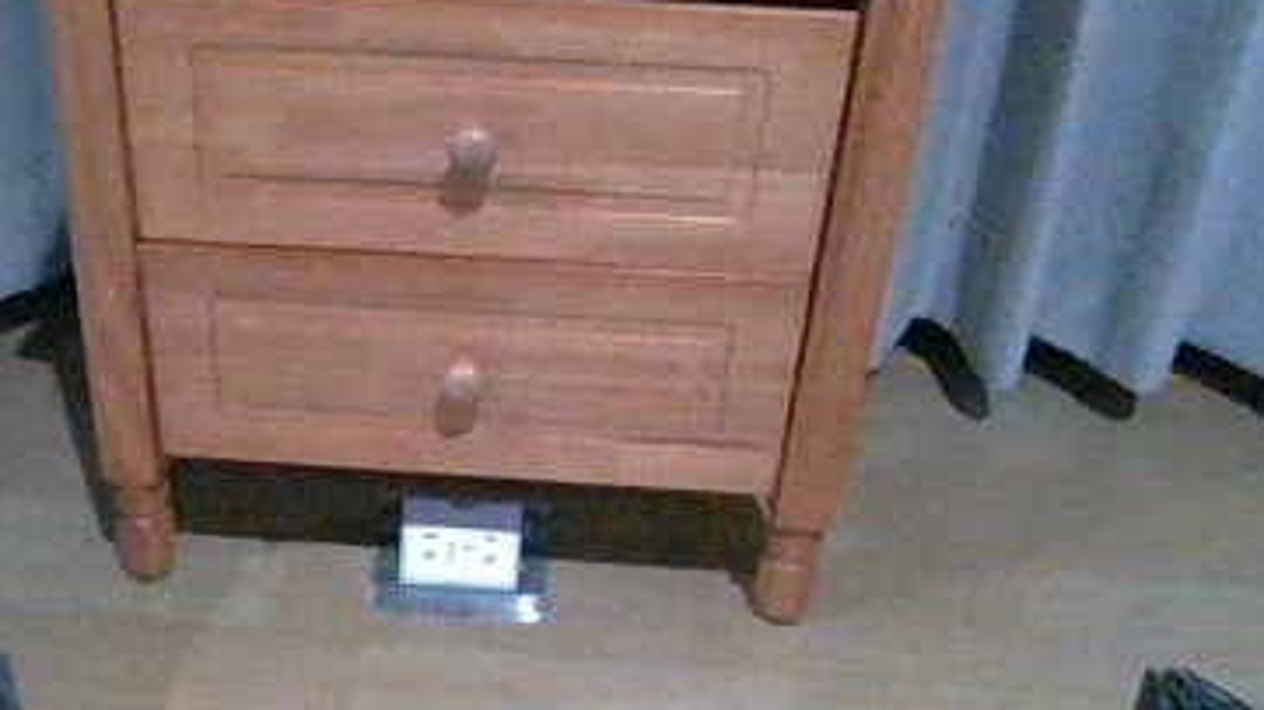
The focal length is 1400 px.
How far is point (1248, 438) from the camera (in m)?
1.11
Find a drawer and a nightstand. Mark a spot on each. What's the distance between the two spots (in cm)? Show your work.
Drawer: pixel (341, 120), depth ≈ 72.5 cm
Nightstand: pixel (495, 71), depth ≈ 70.6 cm
Difference across the image ≈ 8.2 cm
Depth difference = 72.5 − 70.6 = 1.9 cm
Total distance = √(difference across the image² + depth difference²) = √(8.2² + 1.9²) = 8.4 cm
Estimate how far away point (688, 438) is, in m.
0.81
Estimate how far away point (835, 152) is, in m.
0.71
